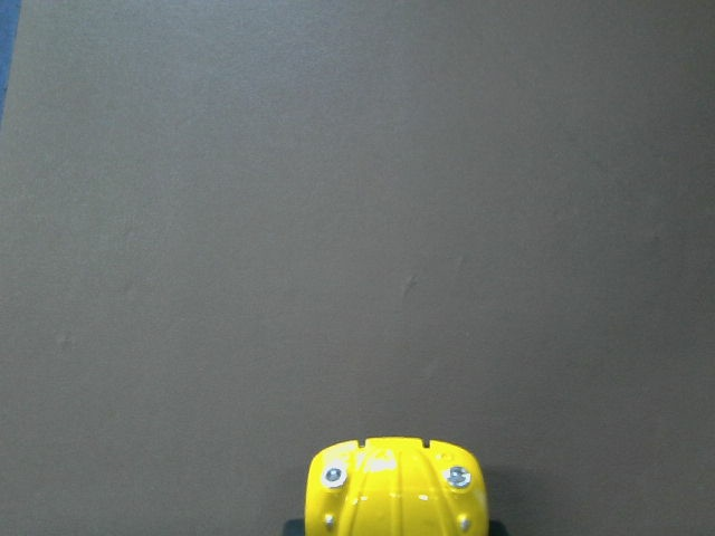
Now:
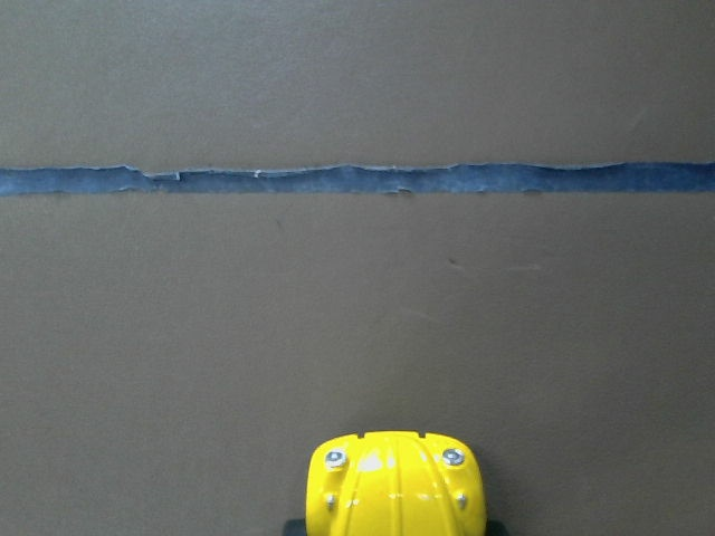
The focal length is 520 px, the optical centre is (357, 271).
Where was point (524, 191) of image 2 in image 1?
out of view
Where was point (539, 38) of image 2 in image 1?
[606, 463]
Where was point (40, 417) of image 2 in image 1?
out of view
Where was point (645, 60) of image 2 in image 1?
[707, 493]
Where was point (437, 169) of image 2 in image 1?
out of view
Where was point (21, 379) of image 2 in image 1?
out of view
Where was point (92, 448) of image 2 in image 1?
out of view
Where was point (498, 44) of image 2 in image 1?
[567, 466]
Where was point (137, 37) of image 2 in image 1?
[212, 432]
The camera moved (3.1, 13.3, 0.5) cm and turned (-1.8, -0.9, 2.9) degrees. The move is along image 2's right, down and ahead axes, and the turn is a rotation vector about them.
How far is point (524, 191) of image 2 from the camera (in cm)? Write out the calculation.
Match in image 1: out of view, so can't triangulate
Depth ~ 16.6 cm
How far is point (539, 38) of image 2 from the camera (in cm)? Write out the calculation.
Match in image 1: (606, 463)
Lens distortion: small
Without the rotation = (606, 463) rotated by (1.8, 0.9, -2.9) degrees = (622, 433)
Shift in y = 433 - 38 = 395 px
Pixels from centre = 433 - 271 = 162 px
Depth = (focal length * move down - pixels from centre * move ahead) / shift = (520 * 13.3 - 162 * 0.5) / 395 = (6916 - 81) / 395 = 6835 / 395 = 17.3 cm
